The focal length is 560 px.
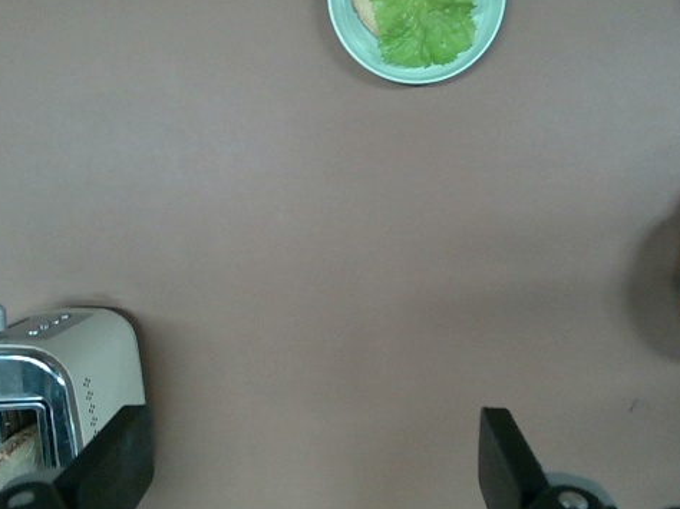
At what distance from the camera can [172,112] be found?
0.65 meters

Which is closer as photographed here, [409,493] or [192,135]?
[192,135]

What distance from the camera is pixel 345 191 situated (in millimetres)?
656

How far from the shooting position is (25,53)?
0.64m

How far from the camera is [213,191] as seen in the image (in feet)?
2.16

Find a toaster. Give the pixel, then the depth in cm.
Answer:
[75,363], 53.8 cm

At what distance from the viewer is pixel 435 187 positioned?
2.145 ft

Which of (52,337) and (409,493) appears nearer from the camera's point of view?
(52,337)

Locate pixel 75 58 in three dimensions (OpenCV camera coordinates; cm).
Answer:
(-30.7, -22.8, 63.8)

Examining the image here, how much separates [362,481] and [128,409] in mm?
610

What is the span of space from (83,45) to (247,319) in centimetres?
37.2

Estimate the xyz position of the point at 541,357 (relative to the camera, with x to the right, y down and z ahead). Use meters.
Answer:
(0.247, 0.126, 0.681)

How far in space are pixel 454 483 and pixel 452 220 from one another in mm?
332

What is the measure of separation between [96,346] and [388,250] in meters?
0.34

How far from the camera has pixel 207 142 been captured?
2.131ft

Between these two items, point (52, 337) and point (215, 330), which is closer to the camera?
point (52, 337)

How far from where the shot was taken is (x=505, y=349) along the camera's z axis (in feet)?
2.23

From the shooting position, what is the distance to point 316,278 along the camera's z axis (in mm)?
670
